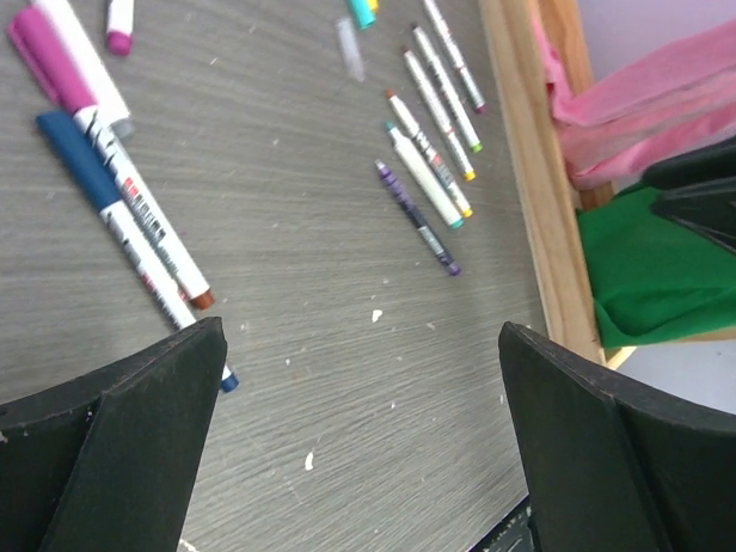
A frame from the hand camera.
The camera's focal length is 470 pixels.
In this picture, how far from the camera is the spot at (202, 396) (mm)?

Approximately 128 mm.

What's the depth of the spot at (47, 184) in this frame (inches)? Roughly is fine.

Approximately 7 in.

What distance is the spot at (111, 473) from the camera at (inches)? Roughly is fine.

Approximately 3 in.

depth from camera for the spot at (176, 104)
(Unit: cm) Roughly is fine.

Approximately 24 cm.

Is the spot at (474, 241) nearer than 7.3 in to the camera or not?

No.

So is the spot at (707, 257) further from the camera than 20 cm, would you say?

Yes.

